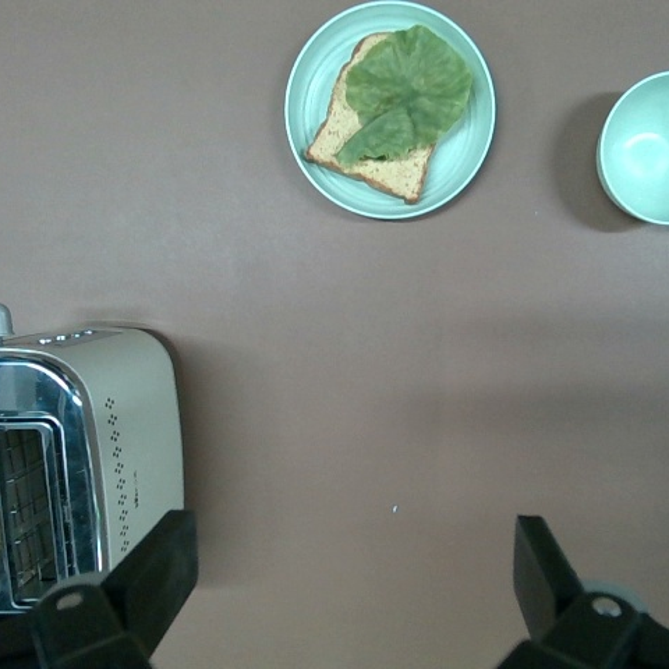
Looking at this frame, how far are the fingertips from the toaster located at (x=60, y=460)?
12.7 in

